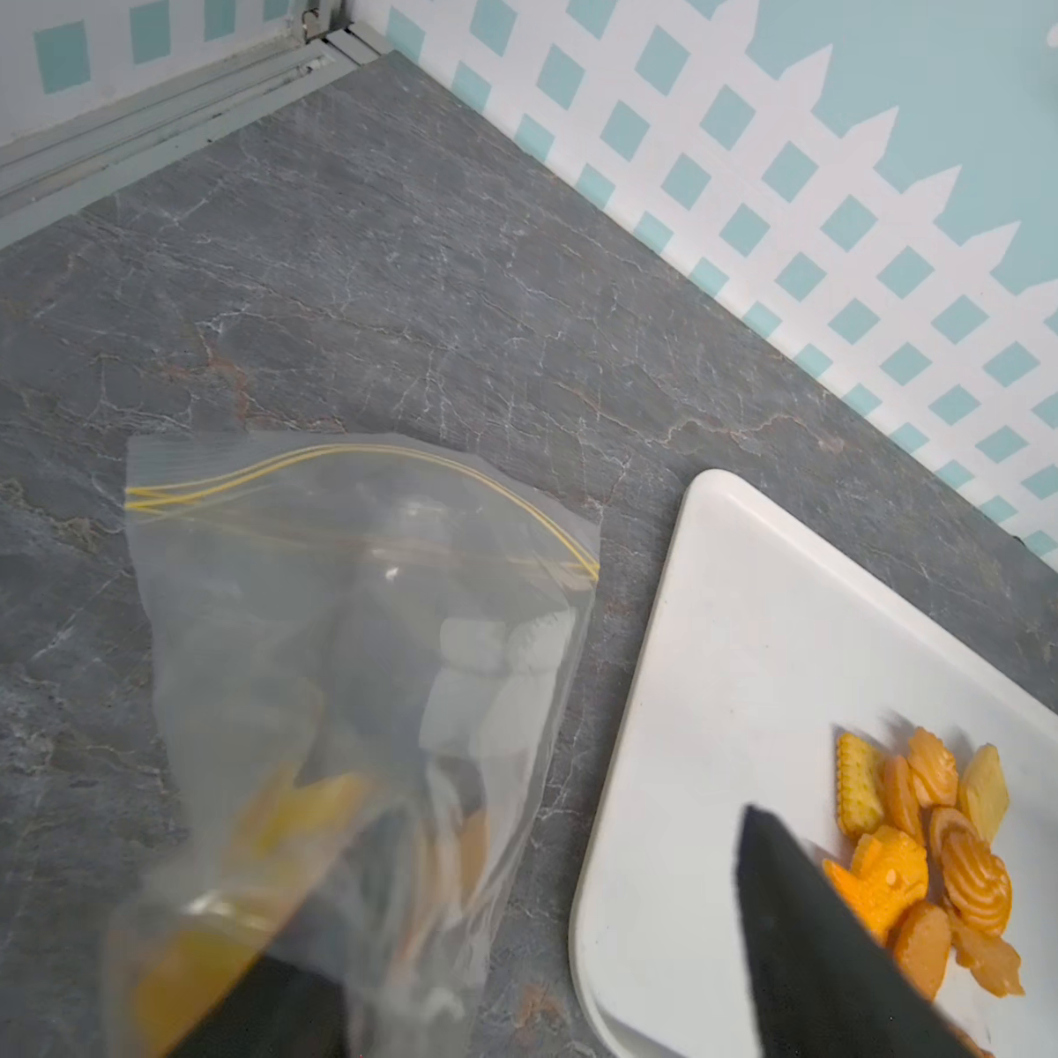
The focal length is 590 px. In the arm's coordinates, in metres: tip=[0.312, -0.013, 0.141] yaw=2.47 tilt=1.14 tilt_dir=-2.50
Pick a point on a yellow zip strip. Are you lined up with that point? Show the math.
Yellow zip strip: at (164, 497)
Spot straight below the gripper: (370, 897)
Offset right in the picture ≈ -0.096 m
Offset up in the picture ≈ 0.114 m
Picture right, in the arm's axes = (cos(yaw), sin(yaw)) = (cos(2.47), sin(2.47)) = (-0.783, 0.622)
Picture up, in the arm's axes = (-sin(yaw), cos(yaw)) = (-0.622, -0.783)
Move = offset right × picture right + offset up × picture up = -0.096 × (-0.783, 0.622) + 0.114 × (-0.622, -0.783) = (0.004, -0.149) m
New position = tip + move = (0.312, -0.013) + (0.004, -0.149) = (0.316, -0.162) m
Distance to move = √(0.004² + (-0.149)²) = 0.149 m
Lined up (within 0.02 m)? 0.149 ≥ 0.02, so no
